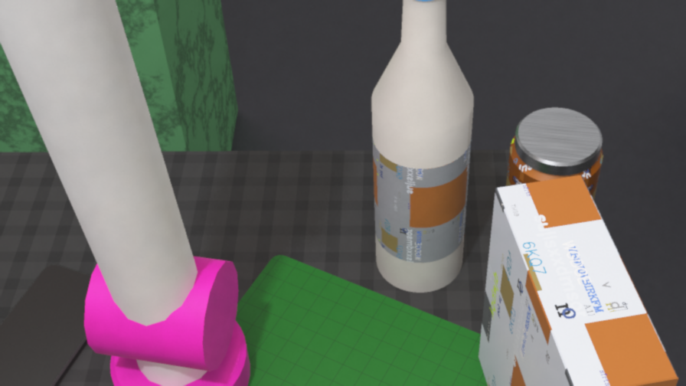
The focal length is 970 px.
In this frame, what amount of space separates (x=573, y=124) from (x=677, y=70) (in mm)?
1758

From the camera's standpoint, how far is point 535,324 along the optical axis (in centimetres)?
59.5

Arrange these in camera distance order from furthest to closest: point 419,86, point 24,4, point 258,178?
point 258,178, point 419,86, point 24,4

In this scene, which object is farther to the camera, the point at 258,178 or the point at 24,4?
the point at 258,178

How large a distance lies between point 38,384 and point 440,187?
0.356 meters

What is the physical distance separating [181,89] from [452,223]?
3.576 ft

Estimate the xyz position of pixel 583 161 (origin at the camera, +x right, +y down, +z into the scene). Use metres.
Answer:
(0.196, -0.026, 0.792)

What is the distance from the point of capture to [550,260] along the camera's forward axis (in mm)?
598

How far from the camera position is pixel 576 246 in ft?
1.984

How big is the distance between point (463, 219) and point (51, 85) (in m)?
0.399

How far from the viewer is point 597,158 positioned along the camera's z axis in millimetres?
808

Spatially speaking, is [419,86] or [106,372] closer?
[419,86]

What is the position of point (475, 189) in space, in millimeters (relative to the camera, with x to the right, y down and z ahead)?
(125, -3, 916)

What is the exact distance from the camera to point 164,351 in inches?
26.99

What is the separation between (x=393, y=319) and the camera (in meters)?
0.815

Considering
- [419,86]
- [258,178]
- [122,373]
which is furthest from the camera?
[258,178]

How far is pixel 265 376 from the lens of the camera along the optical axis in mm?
782

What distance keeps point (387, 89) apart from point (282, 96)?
1746mm

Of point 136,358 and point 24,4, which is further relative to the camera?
point 136,358

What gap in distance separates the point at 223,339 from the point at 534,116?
32.4 centimetres

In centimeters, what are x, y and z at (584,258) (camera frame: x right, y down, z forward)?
(14.8, 4.0, 59.8)

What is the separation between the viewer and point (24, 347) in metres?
0.804

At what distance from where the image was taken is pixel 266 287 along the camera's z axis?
2.771 ft
